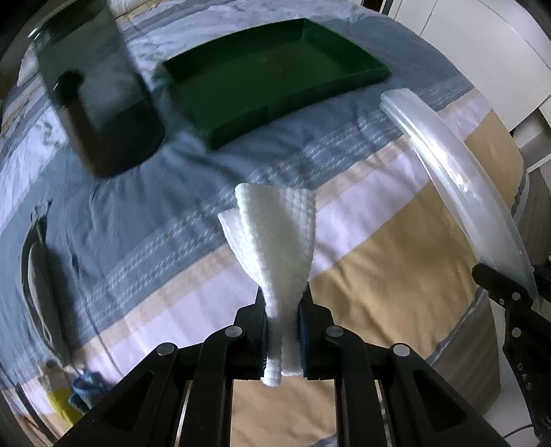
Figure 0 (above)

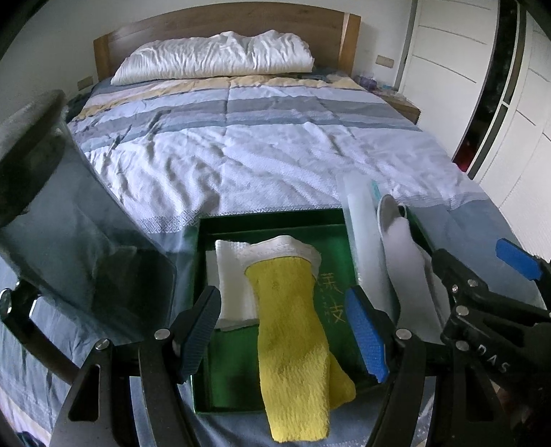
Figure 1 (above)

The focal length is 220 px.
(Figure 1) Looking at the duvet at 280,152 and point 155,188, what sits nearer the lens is point 155,188.
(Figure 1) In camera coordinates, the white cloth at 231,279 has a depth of 22.1 cm.
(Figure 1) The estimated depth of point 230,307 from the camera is 20.2 cm.
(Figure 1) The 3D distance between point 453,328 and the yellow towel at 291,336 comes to 12.3 cm.
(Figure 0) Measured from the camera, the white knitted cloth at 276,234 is 10.4 cm away.
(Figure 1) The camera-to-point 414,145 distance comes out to 50.3 cm.
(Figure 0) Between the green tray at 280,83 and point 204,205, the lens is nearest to point 204,205.
